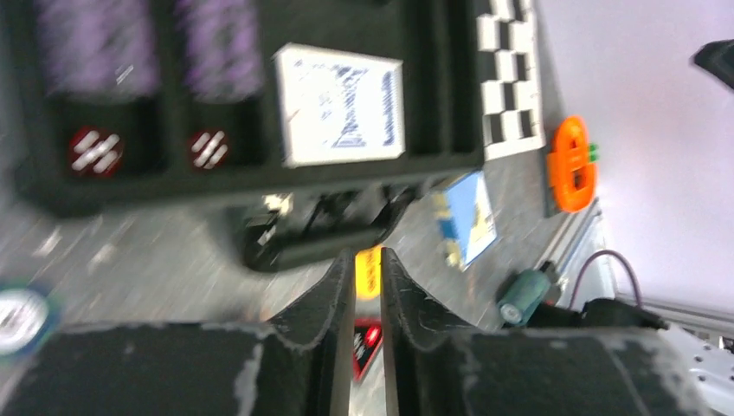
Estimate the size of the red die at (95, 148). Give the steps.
Actual span ~ 2.2 cm
Endpoints: (94, 176), (97, 128)
Apparent span = sqrt((97 - 94)**2 + (176 - 128)**2) = 48 px
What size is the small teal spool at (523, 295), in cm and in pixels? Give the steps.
Actual span ~ 7.8 cm
Endpoints: (506, 322), (539, 272)
Apparent span = sqrt((539 - 506)**2 + (322 - 272)**2) = 60 px
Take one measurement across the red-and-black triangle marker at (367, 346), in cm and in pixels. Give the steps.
Actual span ~ 4.5 cm
Endpoints: (367, 319), (367, 369)
Apparent span = 369 - 319 = 50 px
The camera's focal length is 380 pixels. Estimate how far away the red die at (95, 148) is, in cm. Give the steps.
Distance from the camera = focal length * actual span / apparent span = 380 * 2.2 / 48 = 17.4 cm
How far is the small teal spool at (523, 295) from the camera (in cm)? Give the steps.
Distance from the camera = focal length * actual span / apparent span = 380 * 7.8 / 60 = 49.4 cm
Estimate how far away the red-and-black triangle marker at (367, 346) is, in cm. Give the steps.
Distance from the camera = focal length * actual span / apparent span = 380 * 4.5 / 50 = 34.2 cm
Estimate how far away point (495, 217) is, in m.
0.47
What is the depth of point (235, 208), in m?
0.26
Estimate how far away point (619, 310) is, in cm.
42.4
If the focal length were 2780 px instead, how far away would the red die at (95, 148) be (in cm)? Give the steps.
Distance from the camera = focal length * actual span / apparent span = 2780 * 2.2 / 48 = 127.4 cm
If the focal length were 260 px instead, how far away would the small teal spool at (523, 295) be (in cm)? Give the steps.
Distance from the camera = focal length * actual span / apparent span = 260 * 7.8 / 60 = 33.8 cm
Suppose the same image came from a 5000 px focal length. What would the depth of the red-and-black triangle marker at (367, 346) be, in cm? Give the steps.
Distance from the camera = focal length * actual span / apparent span = 5000 * 4.5 / 50 = 450.0 cm
